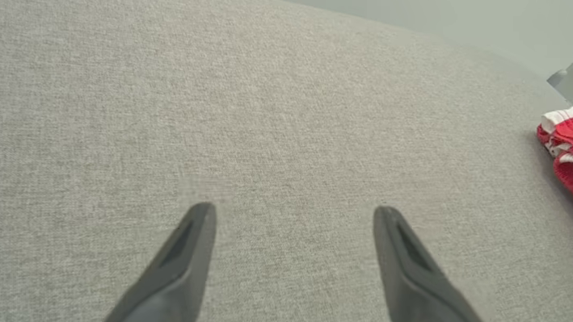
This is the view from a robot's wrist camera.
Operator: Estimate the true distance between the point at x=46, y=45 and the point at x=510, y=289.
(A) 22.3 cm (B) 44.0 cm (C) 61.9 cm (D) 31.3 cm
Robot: (D)
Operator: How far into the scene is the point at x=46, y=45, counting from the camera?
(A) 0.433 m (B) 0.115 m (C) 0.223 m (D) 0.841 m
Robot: (C)
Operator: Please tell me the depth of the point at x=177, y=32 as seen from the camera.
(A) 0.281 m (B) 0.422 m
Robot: (A)
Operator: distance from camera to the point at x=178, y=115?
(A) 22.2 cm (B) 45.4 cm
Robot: (A)
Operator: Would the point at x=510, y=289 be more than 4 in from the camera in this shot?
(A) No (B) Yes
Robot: (B)
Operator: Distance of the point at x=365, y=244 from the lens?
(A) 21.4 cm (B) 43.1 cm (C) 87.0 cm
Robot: (A)
